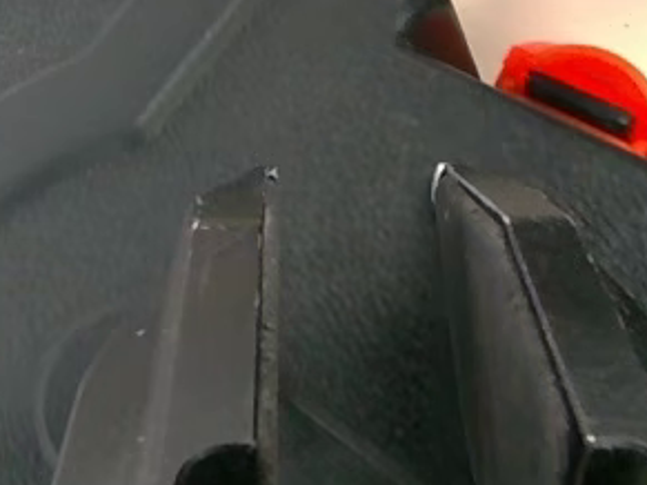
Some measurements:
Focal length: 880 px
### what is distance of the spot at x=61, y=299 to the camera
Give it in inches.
4.4 inches from the camera.

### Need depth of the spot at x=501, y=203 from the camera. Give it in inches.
Maybe 3.4 inches.

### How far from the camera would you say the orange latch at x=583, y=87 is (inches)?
About 5.0 inches from the camera.

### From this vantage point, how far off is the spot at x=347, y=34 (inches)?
Around 4.7 inches.

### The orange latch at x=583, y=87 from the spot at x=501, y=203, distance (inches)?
Around 1.9 inches, point to point.

